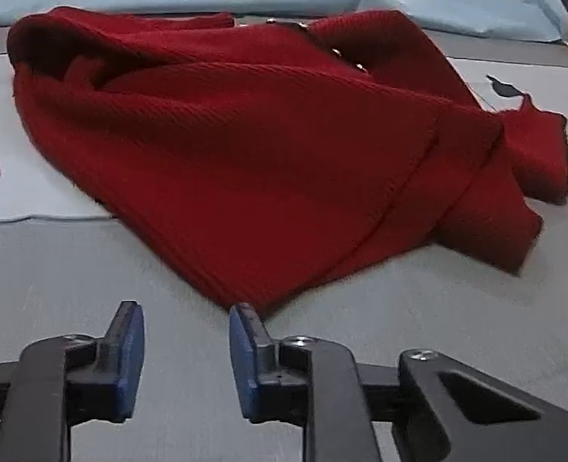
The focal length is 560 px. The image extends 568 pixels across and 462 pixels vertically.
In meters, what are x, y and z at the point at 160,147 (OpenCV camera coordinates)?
(-0.101, -0.068, 0.451)

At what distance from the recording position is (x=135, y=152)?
447 mm

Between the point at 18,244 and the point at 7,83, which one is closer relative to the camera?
the point at 18,244

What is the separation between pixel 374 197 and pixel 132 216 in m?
0.19

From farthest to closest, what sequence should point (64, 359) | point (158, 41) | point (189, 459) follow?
point (158, 41) → point (189, 459) → point (64, 359)

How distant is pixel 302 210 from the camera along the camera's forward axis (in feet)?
1.41

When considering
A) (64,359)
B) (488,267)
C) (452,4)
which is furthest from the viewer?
(452,4)

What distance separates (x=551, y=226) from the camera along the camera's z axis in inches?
19.82

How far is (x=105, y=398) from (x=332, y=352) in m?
0.04

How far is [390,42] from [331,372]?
1.920 feet

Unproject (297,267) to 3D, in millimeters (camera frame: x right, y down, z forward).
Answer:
(9, 25, 384)

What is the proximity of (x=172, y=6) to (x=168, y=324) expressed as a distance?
22.21 inches

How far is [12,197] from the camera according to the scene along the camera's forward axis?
39.9 centimetres

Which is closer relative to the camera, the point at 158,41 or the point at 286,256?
the point at 286,256

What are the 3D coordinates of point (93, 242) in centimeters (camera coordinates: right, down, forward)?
(-13.4, 0.9, 38.2)

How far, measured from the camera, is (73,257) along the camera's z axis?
36.6 centimetres

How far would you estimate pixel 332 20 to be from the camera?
0.62 meters

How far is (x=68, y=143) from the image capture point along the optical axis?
1.471 ft

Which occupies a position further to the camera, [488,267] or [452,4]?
[452,4]

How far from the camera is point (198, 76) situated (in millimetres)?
492

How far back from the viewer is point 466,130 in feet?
1.55

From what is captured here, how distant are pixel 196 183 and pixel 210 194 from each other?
0.02 m
